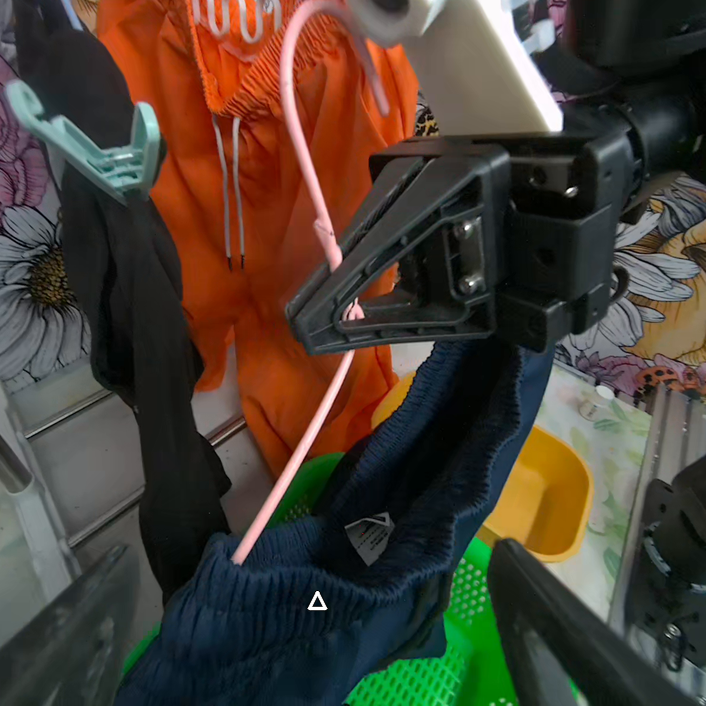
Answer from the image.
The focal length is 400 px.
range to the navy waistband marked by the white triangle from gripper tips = 51 mm
